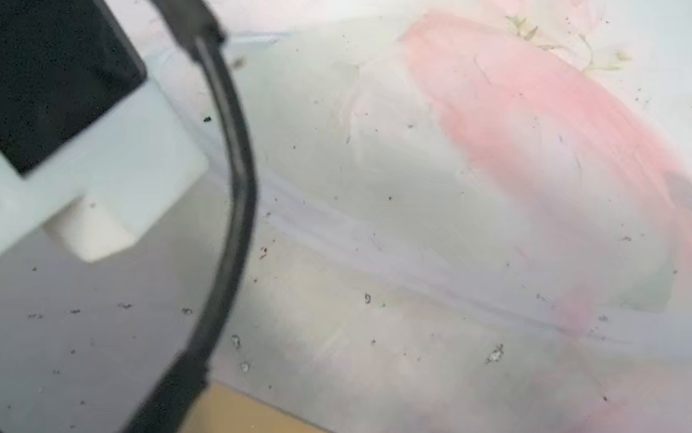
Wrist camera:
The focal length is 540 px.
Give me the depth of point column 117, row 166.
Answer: about 10.0 cm
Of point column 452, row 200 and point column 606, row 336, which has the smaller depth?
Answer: point column 606, row 336
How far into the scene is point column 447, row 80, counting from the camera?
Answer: about 25.2 cm
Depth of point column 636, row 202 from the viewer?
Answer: about 21.7 cm
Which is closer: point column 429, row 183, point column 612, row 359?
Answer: point column 612, row 359
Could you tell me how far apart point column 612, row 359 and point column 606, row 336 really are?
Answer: about 0.8 cm
